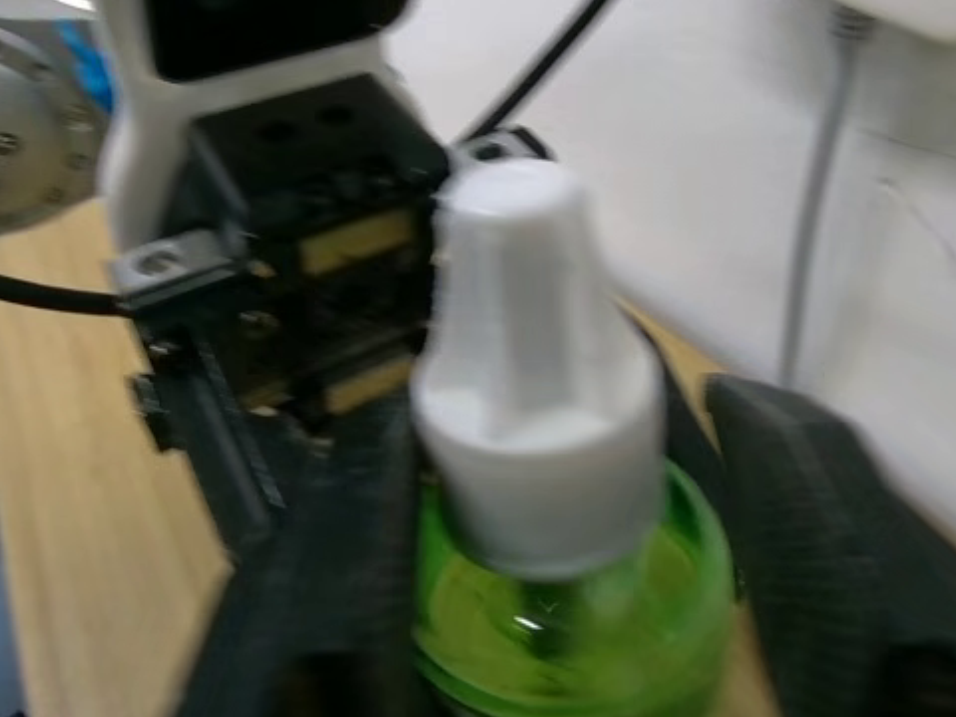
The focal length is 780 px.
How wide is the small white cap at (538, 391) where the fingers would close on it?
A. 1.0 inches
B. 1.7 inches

A.

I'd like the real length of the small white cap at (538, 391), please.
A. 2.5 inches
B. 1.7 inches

B.

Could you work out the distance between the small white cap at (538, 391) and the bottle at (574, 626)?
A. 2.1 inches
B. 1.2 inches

B.

